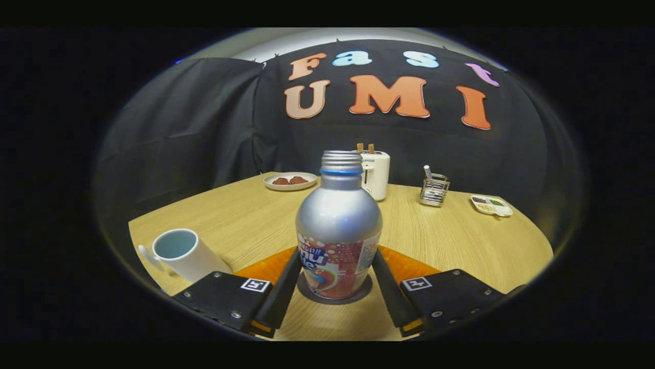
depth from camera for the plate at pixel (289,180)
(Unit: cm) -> The camera is 62.5 cm from the plate at pixel (289,180).
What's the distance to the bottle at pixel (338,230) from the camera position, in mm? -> Roughly 92 mm.
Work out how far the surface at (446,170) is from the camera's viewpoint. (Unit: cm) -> Roughly 59.0 cm from the viewpoint.
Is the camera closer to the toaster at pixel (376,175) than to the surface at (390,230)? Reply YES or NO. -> NO.
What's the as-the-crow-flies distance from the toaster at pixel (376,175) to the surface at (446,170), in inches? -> Around 15.1 in, point to point.
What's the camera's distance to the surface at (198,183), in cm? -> Roughly 73.4 cm from the viewpoint.
